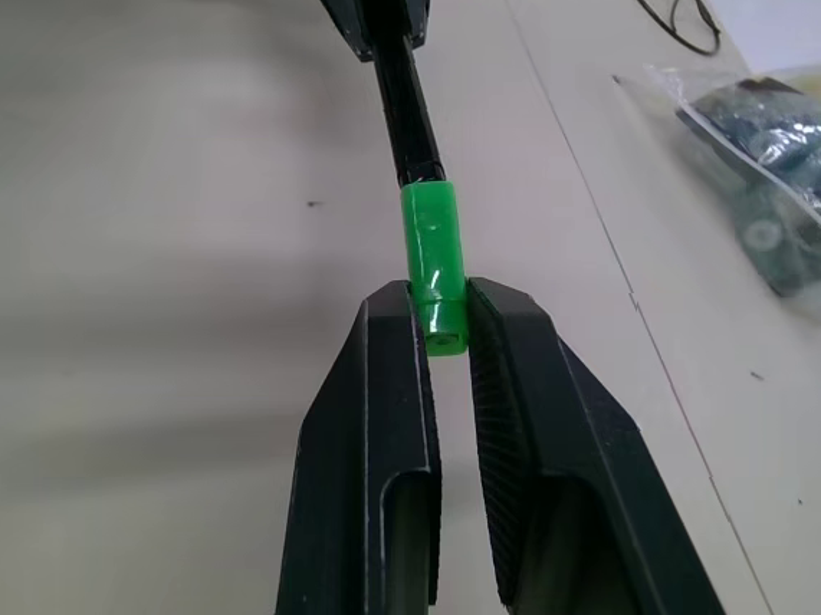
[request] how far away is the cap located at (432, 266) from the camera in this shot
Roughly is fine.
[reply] The depth is 10 centimeters.
